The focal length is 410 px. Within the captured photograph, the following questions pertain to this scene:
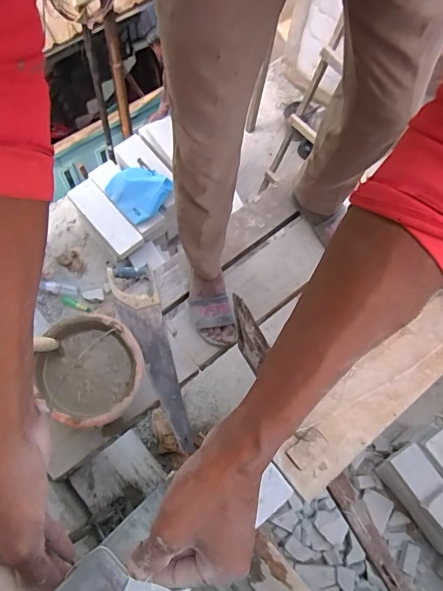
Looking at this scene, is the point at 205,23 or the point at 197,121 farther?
the point at 197,121

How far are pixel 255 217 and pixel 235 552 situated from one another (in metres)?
1.048

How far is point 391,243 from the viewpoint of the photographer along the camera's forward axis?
0.837 ft

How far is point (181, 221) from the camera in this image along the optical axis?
2.894 feet

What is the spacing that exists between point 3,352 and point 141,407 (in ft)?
2.661

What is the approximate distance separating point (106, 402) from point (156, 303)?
0.321m

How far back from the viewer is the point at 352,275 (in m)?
0.266

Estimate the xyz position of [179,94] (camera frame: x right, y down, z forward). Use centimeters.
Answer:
(-6.2, -29.0, 62.6)

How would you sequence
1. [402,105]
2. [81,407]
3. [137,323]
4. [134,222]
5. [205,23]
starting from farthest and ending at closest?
[134,222] → [137,323] → [81,407] → [402,105] → [205,23]

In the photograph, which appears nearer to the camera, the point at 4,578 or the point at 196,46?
the point at 4,578

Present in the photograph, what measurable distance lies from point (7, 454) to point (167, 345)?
2.728ft

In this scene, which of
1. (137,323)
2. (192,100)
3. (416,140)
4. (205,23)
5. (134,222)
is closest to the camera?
(416,140)

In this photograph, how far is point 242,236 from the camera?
4.042 feet

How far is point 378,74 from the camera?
2.225 ft

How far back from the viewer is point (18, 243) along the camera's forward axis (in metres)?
0.286

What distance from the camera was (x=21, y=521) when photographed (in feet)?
0.835

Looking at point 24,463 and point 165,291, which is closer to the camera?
point 24,463

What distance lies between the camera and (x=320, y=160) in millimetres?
946

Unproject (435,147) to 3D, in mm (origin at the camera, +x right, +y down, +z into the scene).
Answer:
(119, -82, 246)

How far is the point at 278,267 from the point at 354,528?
834 mm

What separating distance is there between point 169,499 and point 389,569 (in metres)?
1.381

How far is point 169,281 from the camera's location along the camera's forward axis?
1.181m

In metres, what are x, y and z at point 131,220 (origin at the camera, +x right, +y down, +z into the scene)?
(-0.624, -0.504, 2.856)
